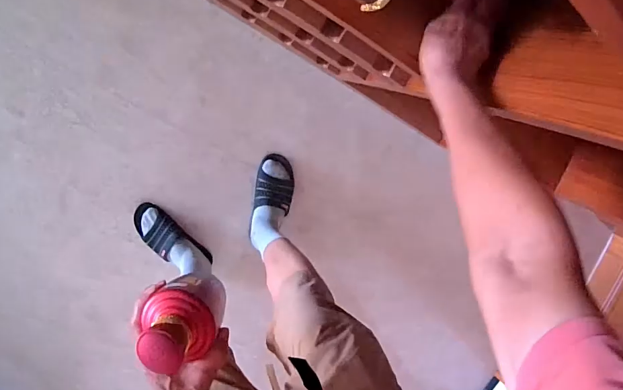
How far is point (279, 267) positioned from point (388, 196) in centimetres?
52.5

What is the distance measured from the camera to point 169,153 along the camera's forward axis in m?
1.043

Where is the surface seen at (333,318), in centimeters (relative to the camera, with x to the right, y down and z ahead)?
(3.4, 20.8, 67.3)

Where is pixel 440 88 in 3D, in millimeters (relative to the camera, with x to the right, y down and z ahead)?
(138, -115, 422)

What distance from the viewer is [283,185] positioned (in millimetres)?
1118

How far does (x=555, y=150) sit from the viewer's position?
0.758 meters

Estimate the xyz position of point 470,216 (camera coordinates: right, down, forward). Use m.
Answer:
(0.135, 0.020, 0.334)

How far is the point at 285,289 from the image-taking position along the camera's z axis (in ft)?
2.501

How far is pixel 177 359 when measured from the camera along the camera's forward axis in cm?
31.8

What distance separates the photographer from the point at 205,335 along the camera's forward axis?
15.32 inches

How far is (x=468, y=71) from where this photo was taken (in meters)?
0.450

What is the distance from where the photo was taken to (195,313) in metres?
0.388

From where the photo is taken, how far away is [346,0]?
0.441 meters

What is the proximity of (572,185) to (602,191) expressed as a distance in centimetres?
7.5
